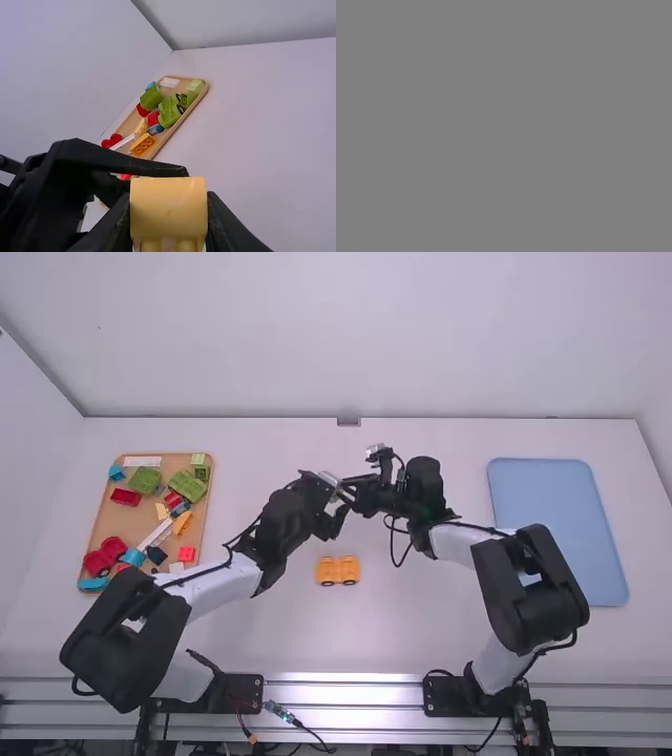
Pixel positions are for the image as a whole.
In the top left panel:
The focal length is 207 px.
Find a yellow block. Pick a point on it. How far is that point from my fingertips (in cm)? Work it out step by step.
Where the fingertips would meet: at (170, 204), depth ≈ 9.5 cm
Yellow block: at (168, 207), depth ≈ 8.1 cm
Forward = object depth - fingertip depth = 8.1 - 9.5 = -1.4 cm
Right of the fingertips ≈ -0.1 cm
Down from the fingertips ≈ -0.4 cm
Straight-line distance = √(forward² + right² + down²) = √((-1.4)² + (-0.1)² + (-0.4)²) = 1.5 cm
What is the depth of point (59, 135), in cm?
70.9
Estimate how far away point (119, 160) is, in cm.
12.4
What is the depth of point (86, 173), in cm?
13.1
